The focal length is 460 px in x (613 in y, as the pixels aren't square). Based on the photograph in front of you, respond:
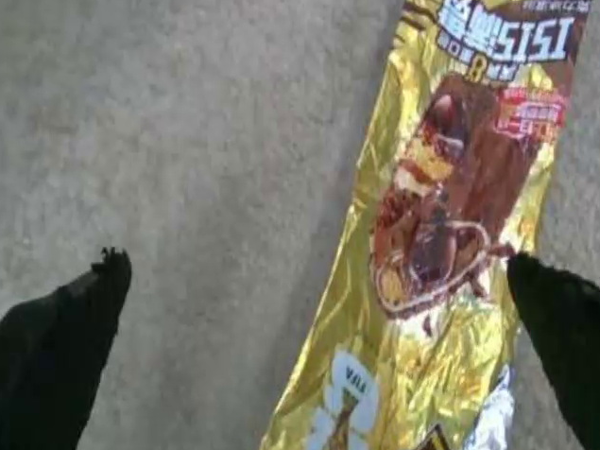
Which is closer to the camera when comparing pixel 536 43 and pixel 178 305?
pixel 178 305

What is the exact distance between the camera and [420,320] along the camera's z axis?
149 mm

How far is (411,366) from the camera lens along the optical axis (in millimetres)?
144

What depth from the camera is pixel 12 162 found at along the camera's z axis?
6.88 inches

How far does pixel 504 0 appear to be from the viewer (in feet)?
0.66

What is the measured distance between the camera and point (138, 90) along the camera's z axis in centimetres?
18.8

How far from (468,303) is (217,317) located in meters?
0.08

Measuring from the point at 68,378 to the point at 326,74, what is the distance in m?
0.14

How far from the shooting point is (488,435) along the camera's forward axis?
0.474 ft

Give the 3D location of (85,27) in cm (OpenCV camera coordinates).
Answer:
(-9.2, -6.3, 19.7)

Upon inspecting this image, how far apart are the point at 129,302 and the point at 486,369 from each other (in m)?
0.12

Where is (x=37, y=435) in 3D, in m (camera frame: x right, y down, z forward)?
(-0.046, 0.028, 0.077)

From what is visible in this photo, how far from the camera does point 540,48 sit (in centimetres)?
19.3

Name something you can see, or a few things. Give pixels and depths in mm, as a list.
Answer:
- snack wrapper (433, 241): 160 mm

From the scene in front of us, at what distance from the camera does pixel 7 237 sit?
164mm

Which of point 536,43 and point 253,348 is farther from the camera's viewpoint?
point 536,43

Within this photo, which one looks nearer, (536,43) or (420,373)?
(420,373)

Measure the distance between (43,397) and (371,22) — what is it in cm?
17.2
